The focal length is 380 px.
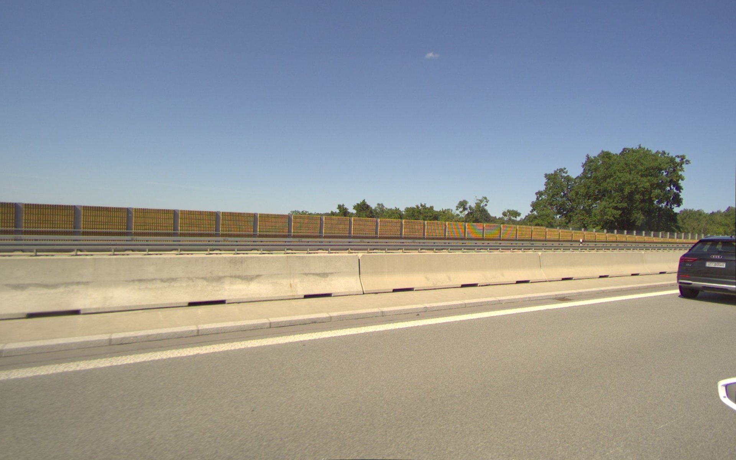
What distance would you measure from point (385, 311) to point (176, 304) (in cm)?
345

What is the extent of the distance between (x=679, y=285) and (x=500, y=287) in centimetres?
342

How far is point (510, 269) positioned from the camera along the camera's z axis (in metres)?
10.3

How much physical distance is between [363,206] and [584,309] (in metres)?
47.0

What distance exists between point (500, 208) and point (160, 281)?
47.9 m

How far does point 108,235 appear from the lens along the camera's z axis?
16873 mm

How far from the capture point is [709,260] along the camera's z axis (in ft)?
23.8

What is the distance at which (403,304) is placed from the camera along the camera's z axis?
7.14 meters

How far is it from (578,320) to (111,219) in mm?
19622

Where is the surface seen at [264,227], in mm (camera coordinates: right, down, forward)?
(-6054, -259, 21512)

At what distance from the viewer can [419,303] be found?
7230 millimetres

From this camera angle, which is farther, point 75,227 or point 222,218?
point 222,218

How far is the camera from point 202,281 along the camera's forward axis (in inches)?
251

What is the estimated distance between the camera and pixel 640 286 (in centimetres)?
811

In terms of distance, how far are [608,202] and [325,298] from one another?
52.8m

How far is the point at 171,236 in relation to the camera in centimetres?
1816

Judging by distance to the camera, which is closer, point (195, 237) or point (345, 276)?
point (345, 276)

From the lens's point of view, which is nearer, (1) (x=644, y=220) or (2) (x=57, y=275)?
(2) (x=57, y=275)

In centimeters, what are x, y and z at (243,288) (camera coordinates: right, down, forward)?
(-226, 94, 668)

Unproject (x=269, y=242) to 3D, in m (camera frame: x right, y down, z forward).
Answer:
(-5.45, 0.48, 20.35)

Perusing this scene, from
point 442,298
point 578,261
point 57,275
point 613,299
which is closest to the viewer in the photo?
point 57,275

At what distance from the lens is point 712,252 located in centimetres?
732

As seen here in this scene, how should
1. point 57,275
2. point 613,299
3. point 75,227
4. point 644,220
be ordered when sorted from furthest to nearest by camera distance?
1. point 644,220
2. point 75,227
3. point 613,299
4. point 57,275
